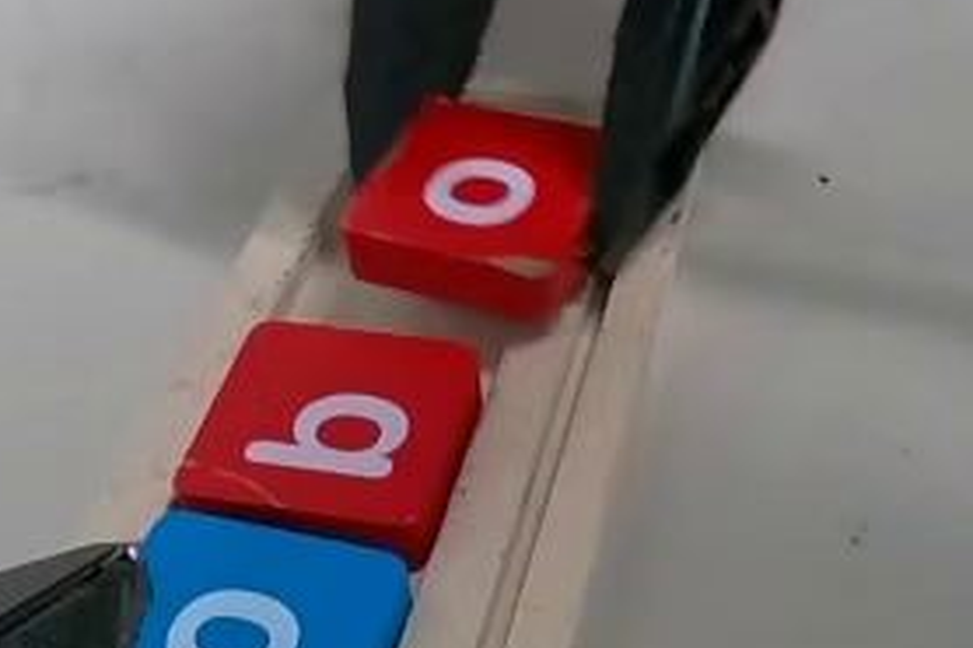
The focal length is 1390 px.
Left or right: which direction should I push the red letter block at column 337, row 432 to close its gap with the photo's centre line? Right.
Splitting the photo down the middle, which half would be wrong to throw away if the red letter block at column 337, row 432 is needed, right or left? Left.
